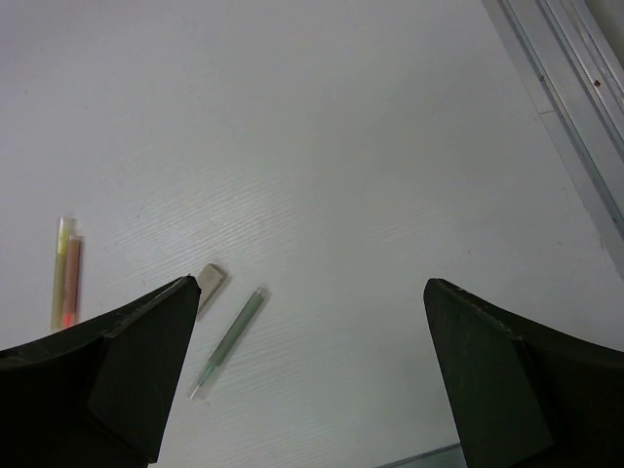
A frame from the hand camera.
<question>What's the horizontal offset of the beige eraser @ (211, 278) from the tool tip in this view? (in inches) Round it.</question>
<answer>It comes to 4 in left.</answer>
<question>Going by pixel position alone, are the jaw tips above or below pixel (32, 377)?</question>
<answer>The jaw tips appear above pixel (32, 377) in the photo.</answer>
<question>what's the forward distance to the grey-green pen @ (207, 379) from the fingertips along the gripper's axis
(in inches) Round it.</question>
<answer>About 2 in.</answer>
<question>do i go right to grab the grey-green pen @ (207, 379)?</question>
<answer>nope</answer>
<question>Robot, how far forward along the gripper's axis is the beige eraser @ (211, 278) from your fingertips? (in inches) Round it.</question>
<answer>Close to 5 in.</answer>
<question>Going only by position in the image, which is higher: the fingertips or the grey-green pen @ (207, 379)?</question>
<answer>The fingertips are higher in the image.</answer>
